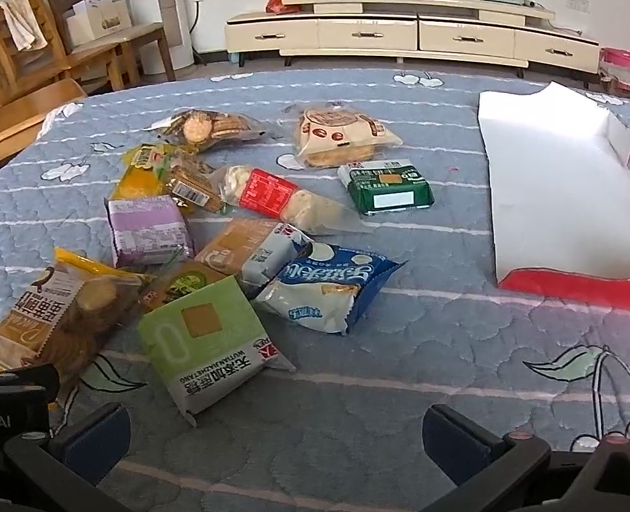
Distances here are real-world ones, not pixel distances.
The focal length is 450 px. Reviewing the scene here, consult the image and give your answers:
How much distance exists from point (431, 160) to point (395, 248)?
0.13 metres

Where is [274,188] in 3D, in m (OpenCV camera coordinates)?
(-0.026, -0.043, 0.292)

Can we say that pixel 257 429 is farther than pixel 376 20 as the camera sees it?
No

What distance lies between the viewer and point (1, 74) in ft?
5.17

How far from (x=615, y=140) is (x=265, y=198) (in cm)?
37.5

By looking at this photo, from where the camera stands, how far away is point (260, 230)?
27.4 cm

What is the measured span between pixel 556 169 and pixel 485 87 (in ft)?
0.75

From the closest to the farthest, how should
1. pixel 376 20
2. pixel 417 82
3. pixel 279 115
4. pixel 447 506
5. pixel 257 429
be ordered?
pixel 447 506
pixel 257 429
pixel 279 115
pixel 417 82
pixel 376 20

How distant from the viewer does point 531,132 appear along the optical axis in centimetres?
41.9

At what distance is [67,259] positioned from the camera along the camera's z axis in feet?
0.82

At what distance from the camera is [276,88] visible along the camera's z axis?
1.794 feet

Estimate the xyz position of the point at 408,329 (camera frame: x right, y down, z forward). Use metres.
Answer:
(0.047, 0.036, 0.224)

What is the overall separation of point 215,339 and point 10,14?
226.3cm

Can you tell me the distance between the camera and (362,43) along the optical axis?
2288mm

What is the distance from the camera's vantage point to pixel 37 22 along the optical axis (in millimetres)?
1708

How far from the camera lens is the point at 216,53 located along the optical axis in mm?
2742

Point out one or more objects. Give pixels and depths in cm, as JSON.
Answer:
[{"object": "dark green box", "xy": [390, 188], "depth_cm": 30.6}, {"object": "blue-white pack", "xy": [329, 288], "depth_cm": 23.2}, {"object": "light green pack", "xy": [208, 340], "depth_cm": 20.3}, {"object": "yellow biscuit bag", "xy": [62, 316], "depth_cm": 20.6}, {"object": "red-labelled bag", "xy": [287, 200], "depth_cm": 28.6}, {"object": "cream TV cabinet", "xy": [414, 36], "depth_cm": 219.3}]

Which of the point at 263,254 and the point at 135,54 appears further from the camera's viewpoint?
the point at 135,54
